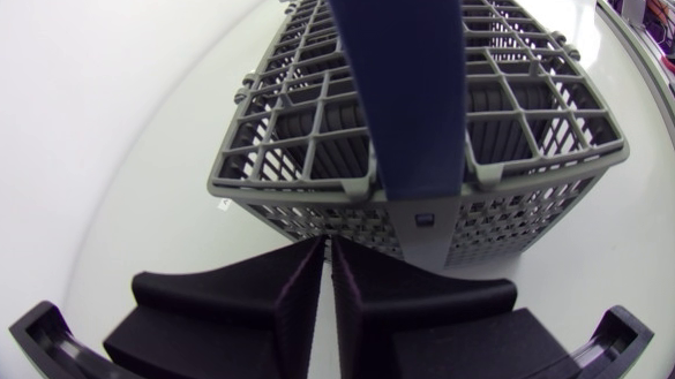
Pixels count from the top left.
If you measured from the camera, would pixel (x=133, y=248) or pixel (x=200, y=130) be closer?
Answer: pixel (x=133, y=248)
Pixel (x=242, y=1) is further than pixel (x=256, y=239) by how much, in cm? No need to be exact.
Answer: 37
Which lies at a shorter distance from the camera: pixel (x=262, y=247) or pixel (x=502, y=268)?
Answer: pixel (x=502, y=268)
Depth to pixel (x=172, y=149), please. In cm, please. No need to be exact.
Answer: 35
